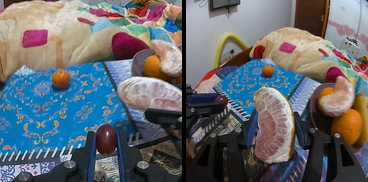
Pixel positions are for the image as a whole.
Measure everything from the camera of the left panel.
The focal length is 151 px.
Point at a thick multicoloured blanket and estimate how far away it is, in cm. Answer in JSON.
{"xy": [67, 38], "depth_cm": 46.5}
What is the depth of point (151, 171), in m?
0.072
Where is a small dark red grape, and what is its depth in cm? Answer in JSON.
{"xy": [106, 139], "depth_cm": 11.6}
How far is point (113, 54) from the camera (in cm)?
48.0
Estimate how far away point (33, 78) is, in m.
0.265
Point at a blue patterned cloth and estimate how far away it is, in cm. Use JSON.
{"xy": [48, 111], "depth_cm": 21.6}
